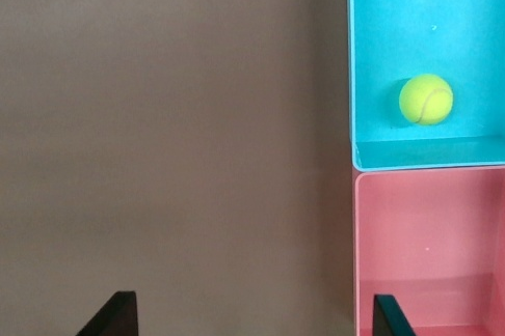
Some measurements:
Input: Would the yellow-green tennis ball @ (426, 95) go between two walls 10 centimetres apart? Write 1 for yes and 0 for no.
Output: 1
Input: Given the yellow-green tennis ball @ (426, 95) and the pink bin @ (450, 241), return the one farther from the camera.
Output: pink bin
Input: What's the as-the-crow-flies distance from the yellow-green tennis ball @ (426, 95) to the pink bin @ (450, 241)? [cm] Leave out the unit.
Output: 24.4
